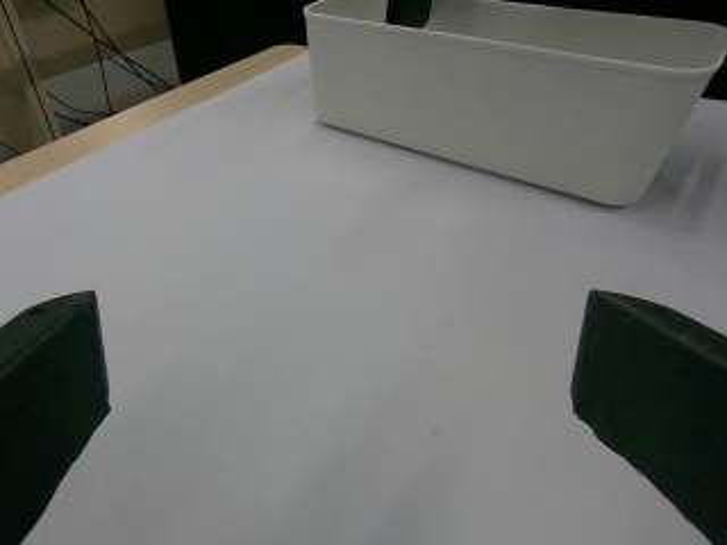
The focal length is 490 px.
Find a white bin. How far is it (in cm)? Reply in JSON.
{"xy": [541, 94], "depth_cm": 31.6}
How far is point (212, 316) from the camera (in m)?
0.273
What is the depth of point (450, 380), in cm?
23.7
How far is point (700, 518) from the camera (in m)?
0.070
